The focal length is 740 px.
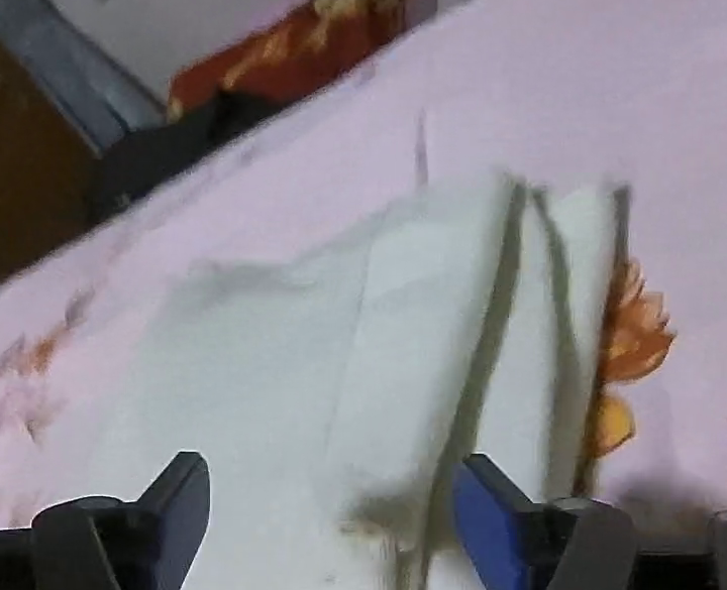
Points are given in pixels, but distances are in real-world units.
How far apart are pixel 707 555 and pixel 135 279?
47.8 centimetres

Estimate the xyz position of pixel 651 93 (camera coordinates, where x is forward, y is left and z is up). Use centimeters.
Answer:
(29.9, -12.6, 8.7)

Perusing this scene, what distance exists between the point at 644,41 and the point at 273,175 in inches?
10.09

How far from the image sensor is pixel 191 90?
1547 mm

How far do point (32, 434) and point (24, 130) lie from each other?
2016 mm

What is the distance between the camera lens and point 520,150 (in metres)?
0.330

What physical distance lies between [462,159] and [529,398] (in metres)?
0.167

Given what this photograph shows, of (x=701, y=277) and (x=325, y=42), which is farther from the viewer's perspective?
(x=325, y=42)

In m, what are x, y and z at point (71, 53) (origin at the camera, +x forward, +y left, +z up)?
(1.910, 0.815, 0.682)

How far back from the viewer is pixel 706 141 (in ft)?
0.858

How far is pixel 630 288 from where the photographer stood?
245 mm

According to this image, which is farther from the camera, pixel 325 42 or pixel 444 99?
pixel 325 42

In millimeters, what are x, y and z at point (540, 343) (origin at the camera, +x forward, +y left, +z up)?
(231, -56, -15)

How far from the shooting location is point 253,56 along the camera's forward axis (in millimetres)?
1413

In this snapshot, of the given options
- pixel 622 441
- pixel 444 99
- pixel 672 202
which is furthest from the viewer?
pixel 444 99

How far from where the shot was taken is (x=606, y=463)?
20.8 centimetres

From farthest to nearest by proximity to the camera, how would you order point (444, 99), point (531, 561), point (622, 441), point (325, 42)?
point (325, 42), point (444, 99), point (622, 441), point (531, 561)

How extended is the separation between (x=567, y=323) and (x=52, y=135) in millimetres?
2249

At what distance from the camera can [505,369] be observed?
9.15 inches

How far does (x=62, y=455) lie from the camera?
15.86 inches

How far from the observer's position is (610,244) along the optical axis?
0.837ft

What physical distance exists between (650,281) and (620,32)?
0.168 m
